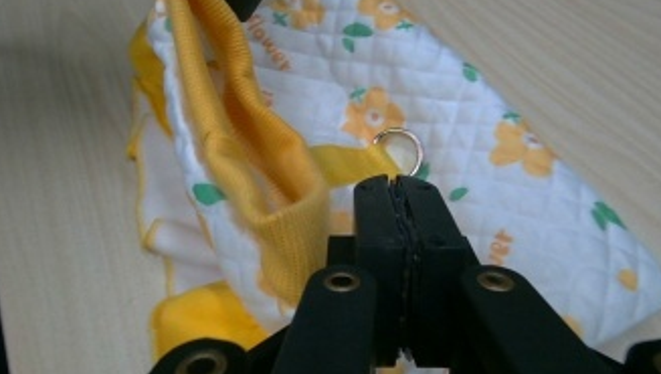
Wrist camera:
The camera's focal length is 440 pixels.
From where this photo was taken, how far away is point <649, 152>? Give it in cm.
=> Roughly 19.0 centimetres from the viewpoint.
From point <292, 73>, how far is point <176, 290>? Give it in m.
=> About 0.113 metres apart.
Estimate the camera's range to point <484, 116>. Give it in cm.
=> Estimated at 17.2 centimetres.
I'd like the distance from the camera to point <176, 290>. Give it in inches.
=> That's 7.4 inches.
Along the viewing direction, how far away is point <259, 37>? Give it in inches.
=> Looks like 9.0 inches.
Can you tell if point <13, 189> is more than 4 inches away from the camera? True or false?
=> true
